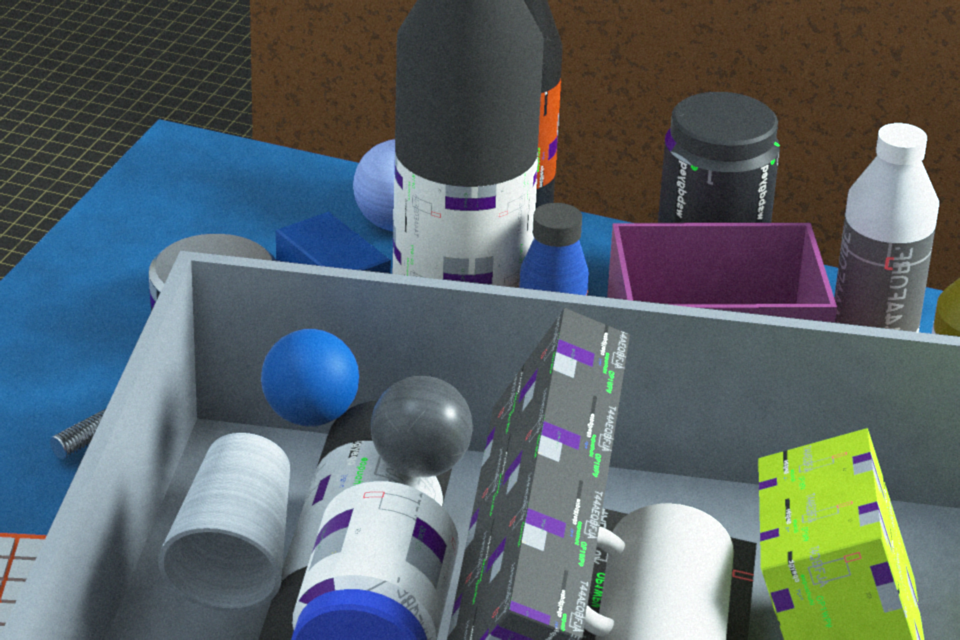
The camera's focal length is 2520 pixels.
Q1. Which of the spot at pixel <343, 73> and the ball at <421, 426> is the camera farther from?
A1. spot at pixel <343, 73>

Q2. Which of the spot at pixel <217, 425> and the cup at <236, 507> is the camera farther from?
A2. spot at pixel <217, 425>

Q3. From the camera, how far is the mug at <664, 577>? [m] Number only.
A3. 1.28

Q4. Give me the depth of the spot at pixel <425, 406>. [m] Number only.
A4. 1.38

